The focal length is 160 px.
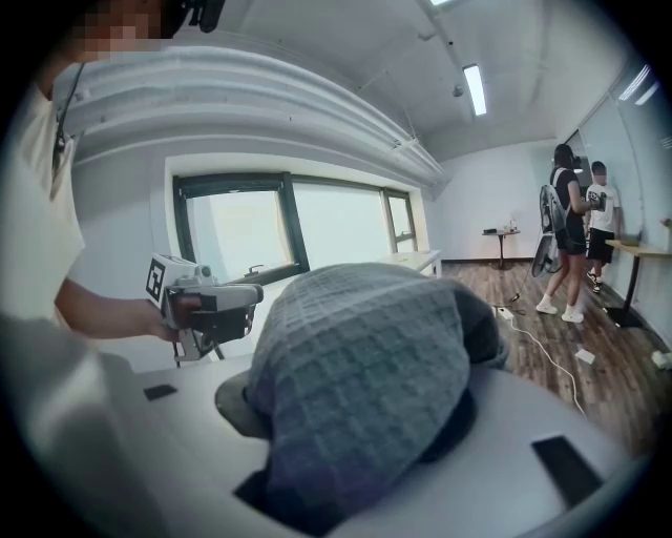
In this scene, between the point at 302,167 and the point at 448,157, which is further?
the point at 448,157

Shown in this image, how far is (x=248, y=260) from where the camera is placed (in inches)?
47.82

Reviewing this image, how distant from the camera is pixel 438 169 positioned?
7.772 feet

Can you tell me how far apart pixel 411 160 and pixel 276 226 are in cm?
203.0

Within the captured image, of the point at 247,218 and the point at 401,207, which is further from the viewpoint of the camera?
the point at 401,207

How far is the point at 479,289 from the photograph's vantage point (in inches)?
76.82

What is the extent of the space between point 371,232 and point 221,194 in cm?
186.6

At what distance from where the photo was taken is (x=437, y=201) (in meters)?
3.46

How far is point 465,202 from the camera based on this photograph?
294.5 cm

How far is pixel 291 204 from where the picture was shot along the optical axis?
53.61 inches

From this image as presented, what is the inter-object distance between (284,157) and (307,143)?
0.30 m

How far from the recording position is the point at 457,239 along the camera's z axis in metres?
3.33

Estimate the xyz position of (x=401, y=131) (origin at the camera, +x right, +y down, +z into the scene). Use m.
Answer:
(0.634, -1.381, 1.259)

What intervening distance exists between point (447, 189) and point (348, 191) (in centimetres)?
293.2

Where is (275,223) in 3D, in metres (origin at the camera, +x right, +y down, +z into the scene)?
(-0.575, -0.402, 1.352)

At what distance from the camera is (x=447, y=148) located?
110.68 inches

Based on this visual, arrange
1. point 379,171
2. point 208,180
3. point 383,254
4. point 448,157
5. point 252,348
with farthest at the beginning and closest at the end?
point 448,157
point 383,254
point 379,171
point 252,348
point 208,180
